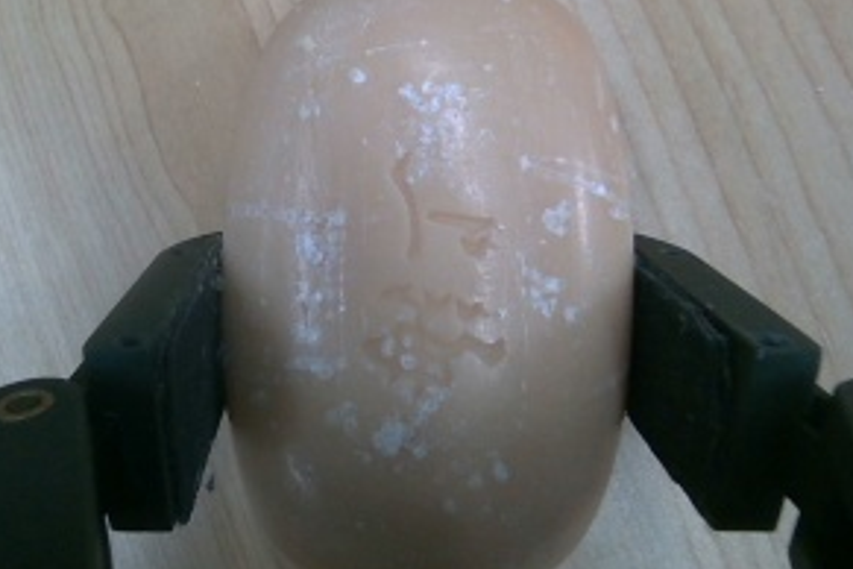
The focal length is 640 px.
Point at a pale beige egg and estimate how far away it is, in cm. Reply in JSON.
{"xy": [426, 247], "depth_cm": 7.2}
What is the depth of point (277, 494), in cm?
7.8
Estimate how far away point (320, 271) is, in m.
0.074
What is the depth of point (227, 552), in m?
0.098
